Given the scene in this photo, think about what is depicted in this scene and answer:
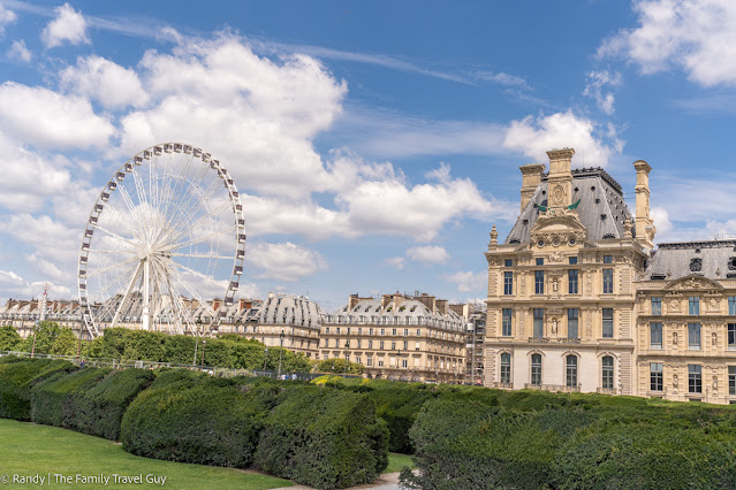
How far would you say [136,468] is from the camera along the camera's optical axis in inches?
658

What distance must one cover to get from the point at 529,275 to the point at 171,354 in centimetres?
3794

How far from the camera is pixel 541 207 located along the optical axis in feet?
218

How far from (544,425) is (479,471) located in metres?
1.68

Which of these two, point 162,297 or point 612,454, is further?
point 162,297

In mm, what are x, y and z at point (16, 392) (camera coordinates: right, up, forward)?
(-13568, -5716, 26719)

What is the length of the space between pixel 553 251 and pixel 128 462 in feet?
172

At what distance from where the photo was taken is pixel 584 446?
473 inches

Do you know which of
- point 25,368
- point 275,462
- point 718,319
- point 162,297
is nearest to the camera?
point 275,462

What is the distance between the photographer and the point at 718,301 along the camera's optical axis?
5675 centimetres

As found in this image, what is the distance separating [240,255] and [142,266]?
30.7 ft

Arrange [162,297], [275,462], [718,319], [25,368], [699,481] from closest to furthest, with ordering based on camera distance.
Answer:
[699,481] → [275,462] → [25,368] → [718,319] → [162,297]

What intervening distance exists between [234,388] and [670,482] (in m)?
13.1

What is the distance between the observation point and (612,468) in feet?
36.6

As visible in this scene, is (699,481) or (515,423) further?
(515,423)

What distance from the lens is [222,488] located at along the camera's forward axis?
49.8ft

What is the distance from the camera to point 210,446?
18.2m

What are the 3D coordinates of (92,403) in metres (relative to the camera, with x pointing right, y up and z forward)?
(-9.05, -5.20, 22.73)

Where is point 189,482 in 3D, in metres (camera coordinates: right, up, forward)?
(-4.01, -5.34, 15.52)

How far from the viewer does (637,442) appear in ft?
37.6

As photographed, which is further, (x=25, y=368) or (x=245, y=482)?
(x=25, y=368)

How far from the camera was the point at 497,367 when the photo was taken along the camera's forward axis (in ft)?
215

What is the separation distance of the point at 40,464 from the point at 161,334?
193 feet
